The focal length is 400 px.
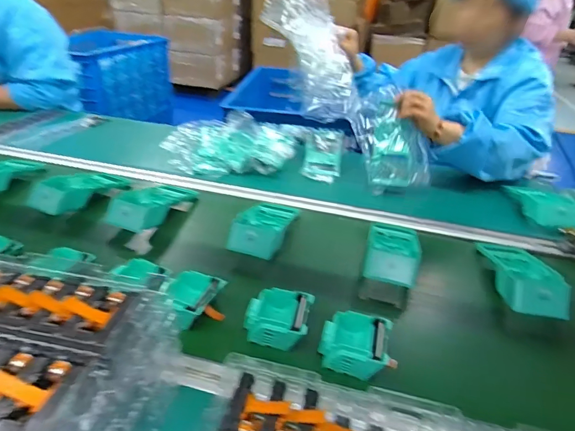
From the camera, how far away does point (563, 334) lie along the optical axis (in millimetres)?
656

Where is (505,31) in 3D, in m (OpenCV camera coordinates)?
(0.560, -0.472, 1.047)

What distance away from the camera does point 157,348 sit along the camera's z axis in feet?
1.304

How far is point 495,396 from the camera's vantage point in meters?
0.810

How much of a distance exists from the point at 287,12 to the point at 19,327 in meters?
0.903

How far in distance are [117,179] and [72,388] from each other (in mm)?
640

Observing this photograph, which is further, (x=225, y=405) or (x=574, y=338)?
(x=574, y=338)

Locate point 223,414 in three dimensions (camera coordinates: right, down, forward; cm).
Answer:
(-6.1, 18.8, 37.8)

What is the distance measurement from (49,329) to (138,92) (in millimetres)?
2204

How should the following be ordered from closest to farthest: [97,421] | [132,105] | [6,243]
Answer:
[97,421] → [6,243] → [132,105]

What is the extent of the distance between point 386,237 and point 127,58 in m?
2.011

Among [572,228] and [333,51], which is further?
[333,51]

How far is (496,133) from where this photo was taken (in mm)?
952

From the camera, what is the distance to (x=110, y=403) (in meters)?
0.321

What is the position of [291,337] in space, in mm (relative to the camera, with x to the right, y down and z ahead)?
(4, 155, 512)

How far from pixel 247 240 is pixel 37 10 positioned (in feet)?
4.102

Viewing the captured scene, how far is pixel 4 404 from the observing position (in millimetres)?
288

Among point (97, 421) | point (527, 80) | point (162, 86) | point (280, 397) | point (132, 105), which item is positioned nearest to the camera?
point (97, 421)

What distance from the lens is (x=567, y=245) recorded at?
79.5cm

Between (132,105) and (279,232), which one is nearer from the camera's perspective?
(279,232)

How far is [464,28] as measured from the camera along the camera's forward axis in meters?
1.119

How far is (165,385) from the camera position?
16.41 inches

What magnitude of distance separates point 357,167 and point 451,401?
0.601 m
